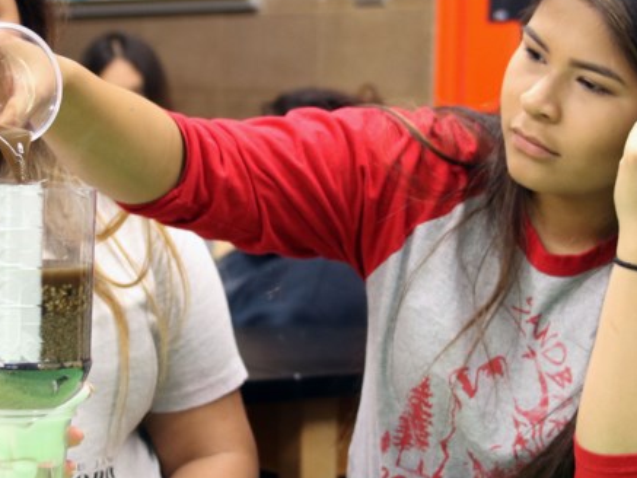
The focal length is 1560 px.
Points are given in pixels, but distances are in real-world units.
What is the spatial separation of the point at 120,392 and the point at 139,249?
157mm

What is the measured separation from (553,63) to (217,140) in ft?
1.10

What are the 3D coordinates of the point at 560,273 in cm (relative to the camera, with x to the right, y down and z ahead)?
(24, 3, 157)

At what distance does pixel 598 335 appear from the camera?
140 cm

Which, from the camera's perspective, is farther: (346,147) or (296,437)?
(296,437)

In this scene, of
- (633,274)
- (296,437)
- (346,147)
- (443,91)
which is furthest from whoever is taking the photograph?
(443,91)

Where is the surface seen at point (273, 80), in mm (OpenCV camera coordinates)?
(-136, -476, 4696)

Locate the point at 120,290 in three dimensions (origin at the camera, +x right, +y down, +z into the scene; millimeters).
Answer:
(-206, 54, 1621)

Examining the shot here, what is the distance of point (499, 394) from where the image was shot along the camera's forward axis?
1.57 meters

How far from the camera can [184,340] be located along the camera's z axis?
1694 millimetres

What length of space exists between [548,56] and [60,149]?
0.48 metres

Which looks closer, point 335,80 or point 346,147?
point 346,147

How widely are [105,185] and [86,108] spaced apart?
9 centimetres

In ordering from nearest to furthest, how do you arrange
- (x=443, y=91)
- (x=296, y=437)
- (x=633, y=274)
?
(x=633, y=274)
(x=296, y=437)
(x=443, y=91)

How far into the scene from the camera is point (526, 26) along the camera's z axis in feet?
5.09

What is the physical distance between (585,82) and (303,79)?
3.13 metres

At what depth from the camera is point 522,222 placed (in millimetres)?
1603

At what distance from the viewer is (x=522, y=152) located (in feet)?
4.94

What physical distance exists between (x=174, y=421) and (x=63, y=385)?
747mm

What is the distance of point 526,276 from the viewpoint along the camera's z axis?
1.59 m

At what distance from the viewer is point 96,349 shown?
1.58 m

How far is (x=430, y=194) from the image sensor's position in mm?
1663
